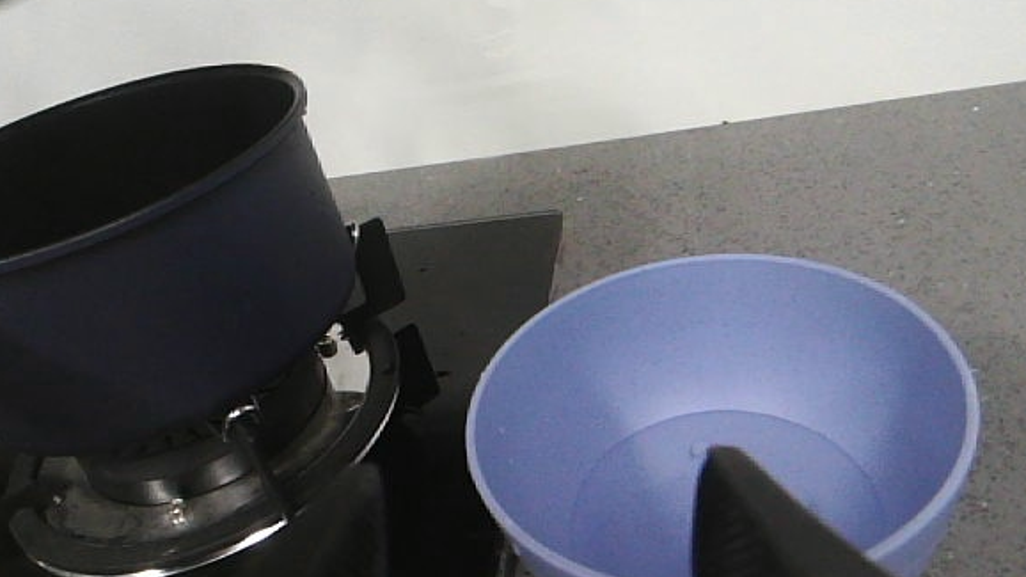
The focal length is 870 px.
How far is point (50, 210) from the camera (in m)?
0.39
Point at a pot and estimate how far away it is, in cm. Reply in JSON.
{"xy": [146, 283], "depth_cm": 27.9}
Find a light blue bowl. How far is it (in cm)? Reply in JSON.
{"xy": [748, 389], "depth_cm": 33.7}
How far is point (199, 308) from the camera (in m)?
0.29
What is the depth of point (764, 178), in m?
0.51
